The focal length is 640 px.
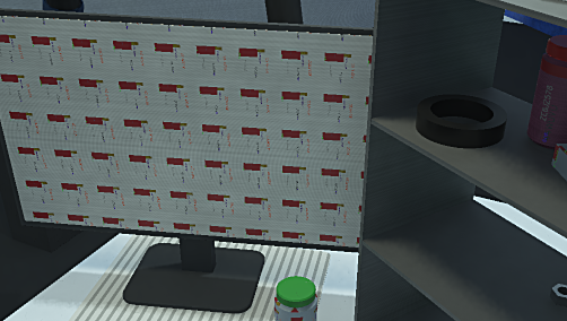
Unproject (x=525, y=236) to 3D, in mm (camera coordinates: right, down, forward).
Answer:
(349, 110, 907)

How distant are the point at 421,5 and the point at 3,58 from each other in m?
0.618

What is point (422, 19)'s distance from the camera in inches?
31.22

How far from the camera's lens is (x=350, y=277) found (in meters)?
1.136

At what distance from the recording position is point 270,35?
0.907 metres

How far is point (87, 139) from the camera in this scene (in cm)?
103.2

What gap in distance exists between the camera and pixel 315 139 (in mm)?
970

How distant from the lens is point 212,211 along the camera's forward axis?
1059mm

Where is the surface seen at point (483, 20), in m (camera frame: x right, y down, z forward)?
(0.266, -0.185, 0.850)

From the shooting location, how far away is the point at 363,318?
977 millimetres

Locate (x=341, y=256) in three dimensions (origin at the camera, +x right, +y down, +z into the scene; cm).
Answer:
(10.9, 17.8, 119.4)

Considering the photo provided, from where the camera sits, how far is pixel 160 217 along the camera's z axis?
1.080m

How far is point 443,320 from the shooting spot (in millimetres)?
1024
